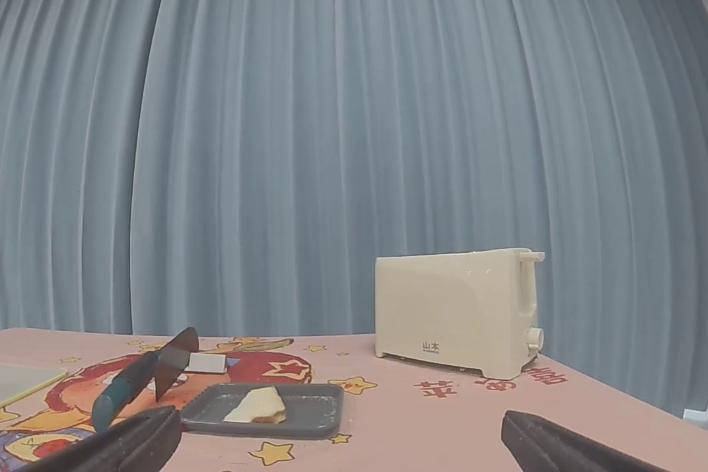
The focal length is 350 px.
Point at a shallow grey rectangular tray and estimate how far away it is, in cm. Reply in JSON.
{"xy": [315, 406], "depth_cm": 34.6}
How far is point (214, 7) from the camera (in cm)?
126.3
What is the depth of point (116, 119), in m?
1.22
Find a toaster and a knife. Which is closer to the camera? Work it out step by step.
Toaster: pixel (465, 311), depth ≈ 41.9 cm
Knife: pixel (166, 364), depth ≈ 36.4 cm
Compare the depths: 36.4 < 41.9
Closer: knife
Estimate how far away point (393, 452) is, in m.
0.25
